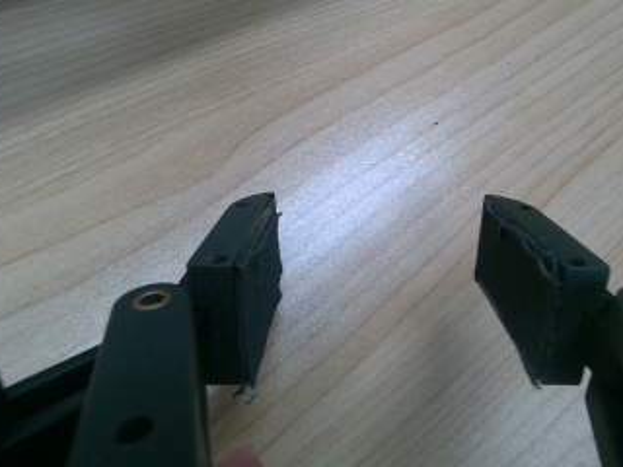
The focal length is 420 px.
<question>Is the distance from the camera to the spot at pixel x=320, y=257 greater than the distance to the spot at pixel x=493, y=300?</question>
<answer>Yes</answer>
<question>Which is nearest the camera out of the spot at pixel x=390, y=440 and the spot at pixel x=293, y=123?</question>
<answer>The spot at pixel x=390, y=440</answer>
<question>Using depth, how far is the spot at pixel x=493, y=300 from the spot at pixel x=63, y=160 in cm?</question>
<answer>About 11.8 cm</answer>
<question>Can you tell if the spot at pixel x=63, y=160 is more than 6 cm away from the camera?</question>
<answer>Yes</answer>
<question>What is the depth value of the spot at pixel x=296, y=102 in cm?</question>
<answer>About 13.8 cm</answer>
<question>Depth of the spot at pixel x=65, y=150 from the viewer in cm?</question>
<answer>About 12.3 cm</answer>
